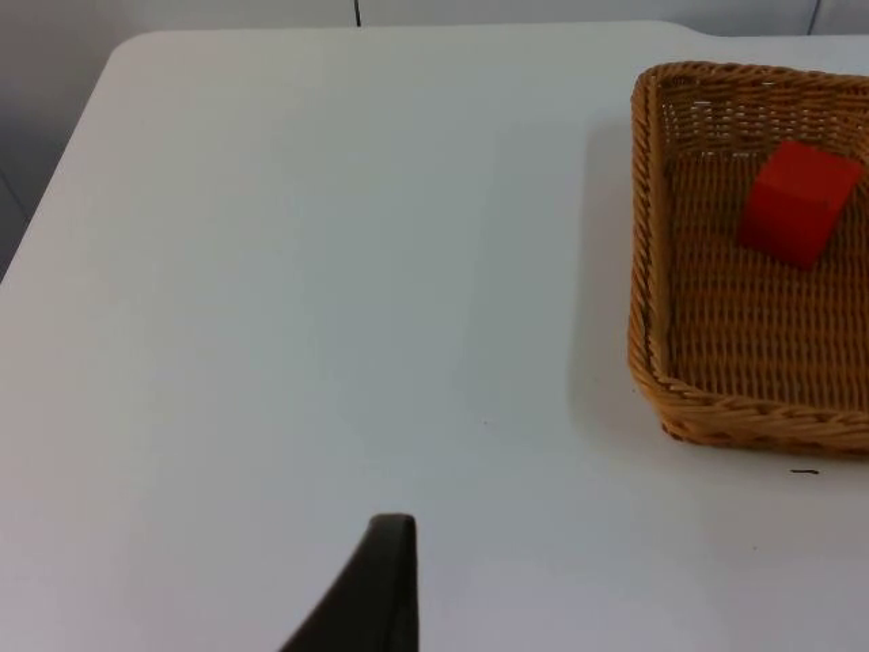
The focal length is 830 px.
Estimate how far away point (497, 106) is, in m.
0.65
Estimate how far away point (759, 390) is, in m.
0.46
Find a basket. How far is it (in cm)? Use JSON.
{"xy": [638, 313], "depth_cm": 42.5}
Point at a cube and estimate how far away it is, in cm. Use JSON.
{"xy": [800, 204], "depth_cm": 47.4}
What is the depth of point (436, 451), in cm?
45.1
